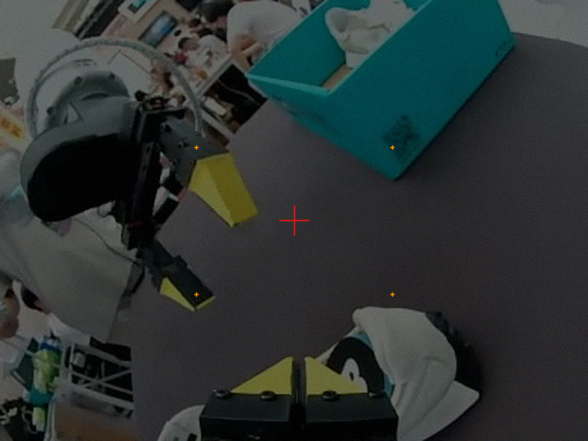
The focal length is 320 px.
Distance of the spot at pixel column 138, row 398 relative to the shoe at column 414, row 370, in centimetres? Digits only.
60.6

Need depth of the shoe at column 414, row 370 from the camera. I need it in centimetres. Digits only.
15.0

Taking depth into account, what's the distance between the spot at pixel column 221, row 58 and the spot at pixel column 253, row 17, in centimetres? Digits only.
51.7

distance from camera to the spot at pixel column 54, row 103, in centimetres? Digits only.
19.5

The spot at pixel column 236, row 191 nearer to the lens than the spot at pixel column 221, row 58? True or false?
true

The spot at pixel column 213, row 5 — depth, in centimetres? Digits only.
194.8

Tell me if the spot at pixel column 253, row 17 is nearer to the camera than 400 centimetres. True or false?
true

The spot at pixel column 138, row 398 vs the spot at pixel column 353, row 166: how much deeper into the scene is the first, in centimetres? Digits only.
8.3

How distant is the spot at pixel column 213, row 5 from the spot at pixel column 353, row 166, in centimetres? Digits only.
227.6

